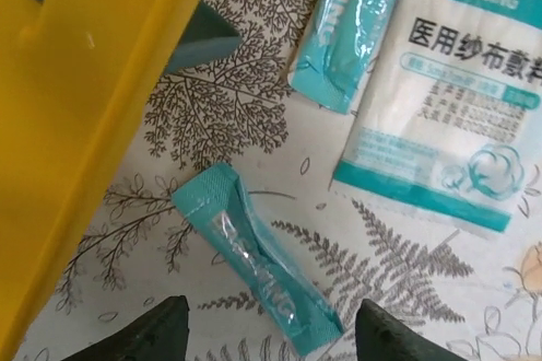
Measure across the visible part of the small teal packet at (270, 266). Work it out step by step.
Physical size ≈ 7.5 cm
Opposite edges: (196, 177), (331, 341)
Apparent size = √((331 − 196)² + (341 − 177)²) = 212 px
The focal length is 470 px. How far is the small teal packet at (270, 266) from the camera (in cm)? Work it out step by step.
Depth = focal length × physical size / apparent size = 470 × 7.5 / 212 = 16.6 cm
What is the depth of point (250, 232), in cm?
16.0
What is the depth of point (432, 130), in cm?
14.8
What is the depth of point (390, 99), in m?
0.145
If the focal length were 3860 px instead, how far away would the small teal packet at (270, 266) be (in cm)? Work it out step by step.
Depth = focal length × physical size / apparent size = 3860 × 7.5 / 212 = 136.6 cm
